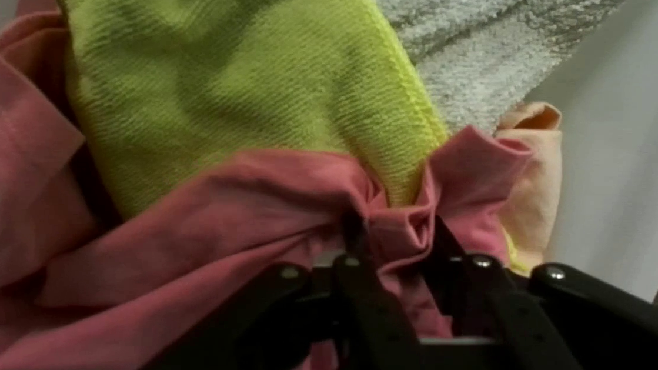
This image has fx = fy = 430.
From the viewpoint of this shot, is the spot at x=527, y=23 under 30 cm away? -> yes
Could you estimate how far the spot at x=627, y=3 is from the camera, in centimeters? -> 16.0 cm
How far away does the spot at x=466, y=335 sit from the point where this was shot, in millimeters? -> 128 mm
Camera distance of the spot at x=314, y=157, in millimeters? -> 141 mm
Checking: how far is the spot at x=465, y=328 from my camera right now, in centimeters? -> 12.8 cm
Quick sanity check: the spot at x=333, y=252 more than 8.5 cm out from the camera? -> yes
